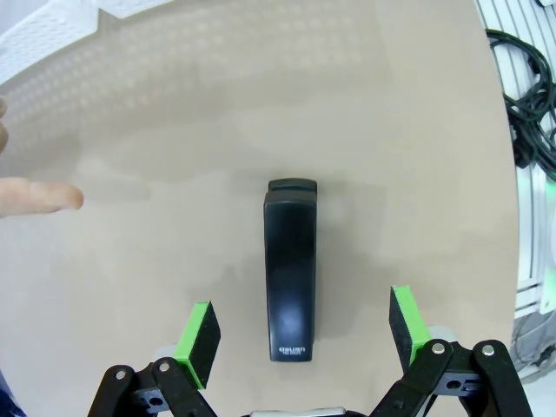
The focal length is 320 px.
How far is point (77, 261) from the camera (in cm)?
23.0
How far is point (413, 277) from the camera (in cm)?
21.6
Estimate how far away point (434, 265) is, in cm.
21.4
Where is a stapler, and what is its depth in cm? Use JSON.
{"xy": [291, 270], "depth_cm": 17.1}
